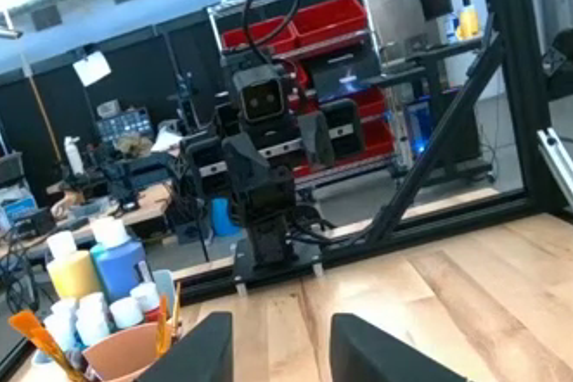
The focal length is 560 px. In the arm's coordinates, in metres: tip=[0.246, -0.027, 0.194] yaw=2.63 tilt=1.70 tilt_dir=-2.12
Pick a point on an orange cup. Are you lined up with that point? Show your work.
Orange cup: pixel (122, 355)
Spot straight below the gripper: below the image
Gap right in the image ≈ -0.103 m
Gap up in the image ≈ 0.227 m
Image right, in the arm's axes = (cos(yaw), sin(yaw)) = (cos(2.63), sin(2.63)) = (-0.872, 0.490)
Image up, in the arm's axes = (-sin(yaw), cos(yaw)) = (-0.490, -0.872)
Move = gap right * image right + gap up * image up = -0.103 * (-0.872, 0.490) + 0.227 * (-0.490, -0.872) = (-0.021, -0.248) m
Goal = tip + move = (0.246, -0.027) + (-0.021, -0.248) = (0.225, -0.275) m
Length of the move = sqrt((-0.021)^2 + (-0.248)^2) = 0.249 m
Lined up (within 0.02 m)? 0.249 >= 0.02, so no
